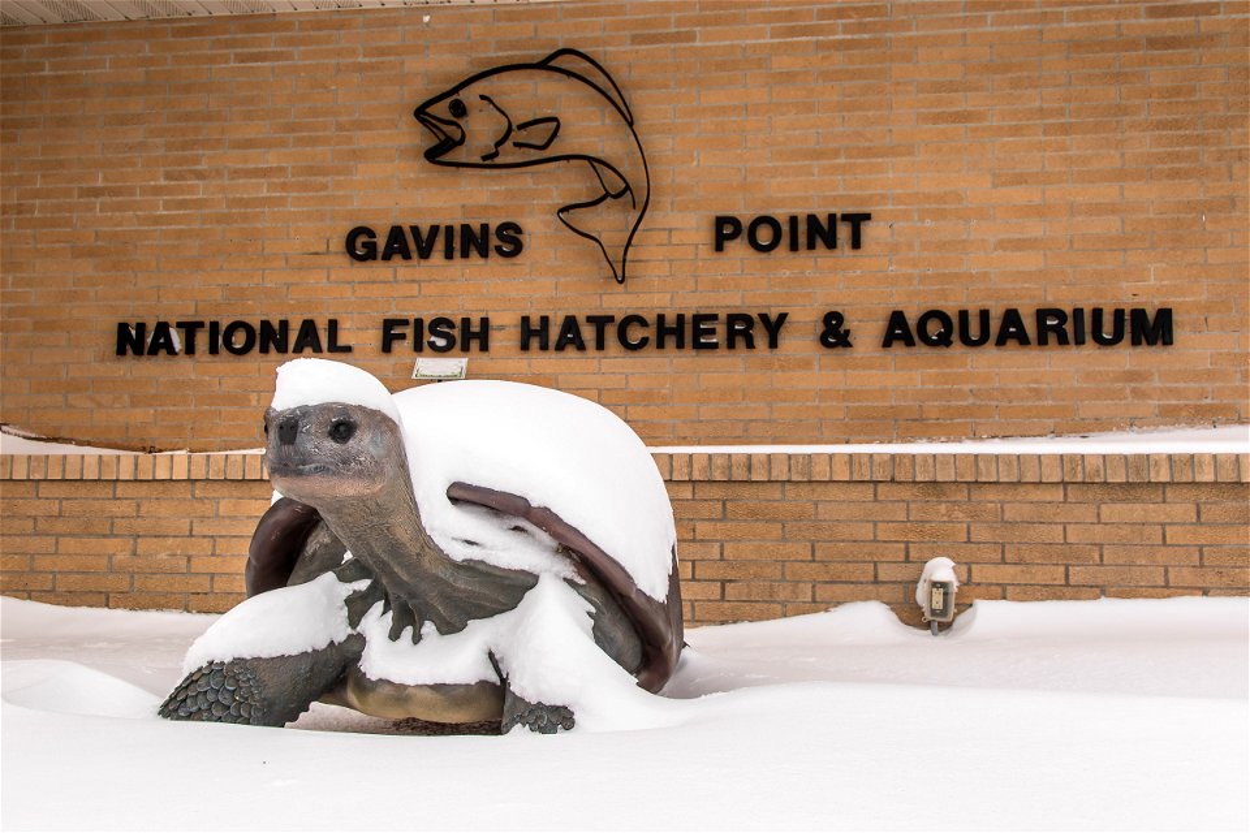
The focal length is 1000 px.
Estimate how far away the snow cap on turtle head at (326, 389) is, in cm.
162.7
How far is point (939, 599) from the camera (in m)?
3.96
